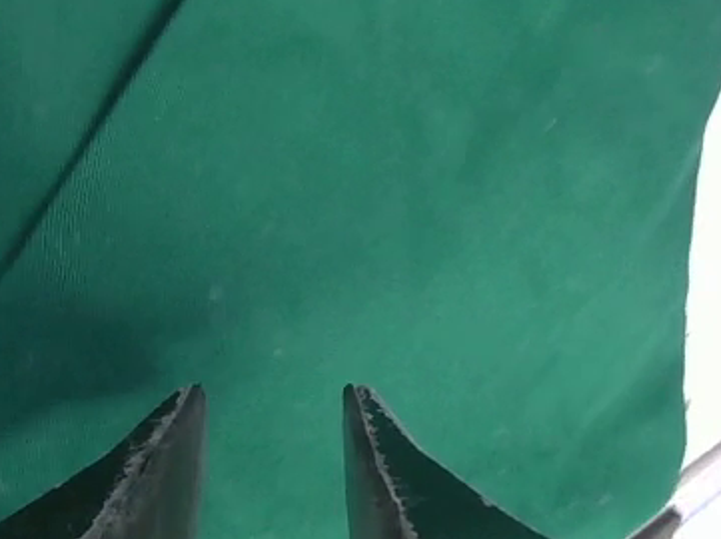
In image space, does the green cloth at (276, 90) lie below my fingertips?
No.

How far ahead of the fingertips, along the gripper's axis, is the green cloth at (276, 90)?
Counting only the direction the gripper points, the green cloth is ahead of the jaw tips by 5.7 centimetres.

